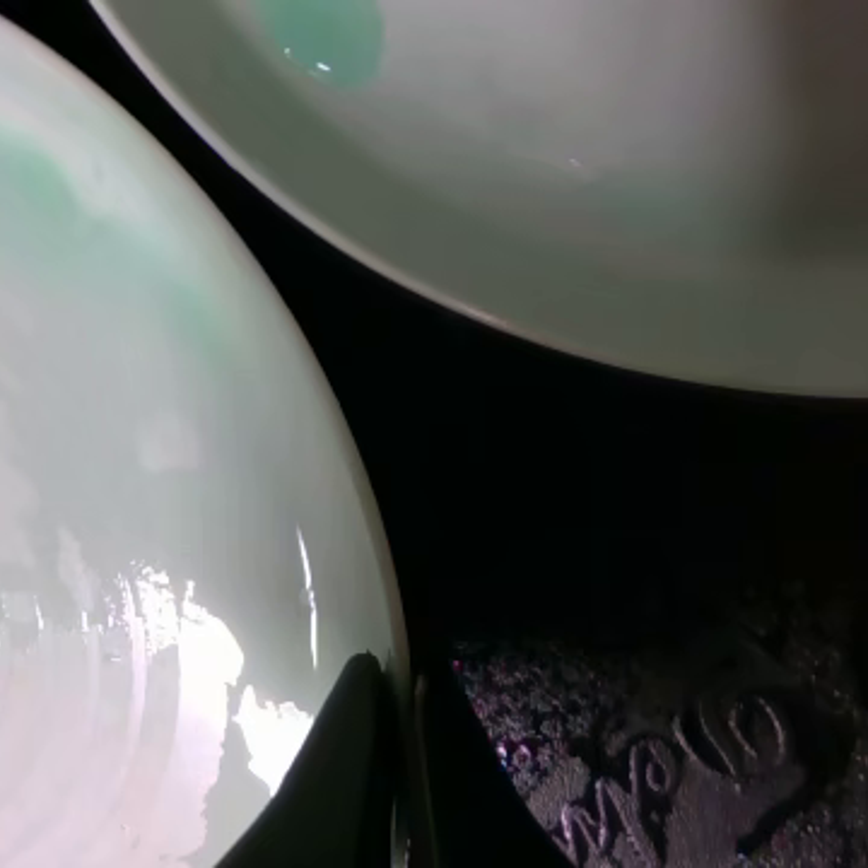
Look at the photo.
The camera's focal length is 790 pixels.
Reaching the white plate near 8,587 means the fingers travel 0.053 m to the left, 0.005 m up and 0.019 m forward.
